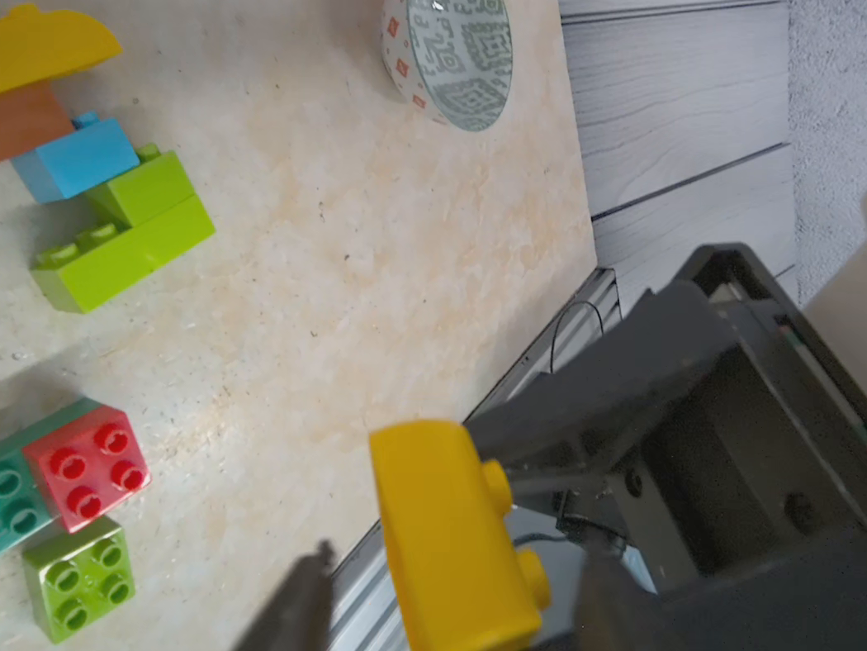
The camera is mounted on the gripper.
Does the lime square brick seen at (79, 567) sit left of your fingertips?
(A) Yes (B) No
A
To line up with the yellow lego brick seen at (19, 50), does the gripper go right or left?
(A) right (B) left
B
Would advancing the gripper 15 centimeters along its pointing direction leave the fingertips short of the point level with the lime square brick seen at (79, 567)?
(A) No (B) Yes
A
With the yellow lego brick seen at (19, 50) as the fixed target, is the lime square brick seen at (79, 567) moved down or up in the image?
(A) down (B) up
B
